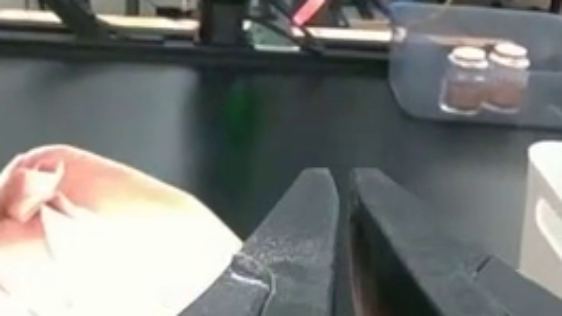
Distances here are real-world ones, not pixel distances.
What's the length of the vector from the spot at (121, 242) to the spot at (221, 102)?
30.2 cm
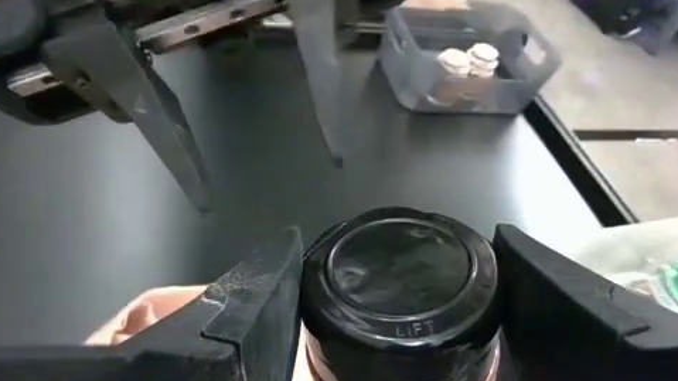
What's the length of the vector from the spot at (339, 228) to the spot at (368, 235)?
0.7 cm
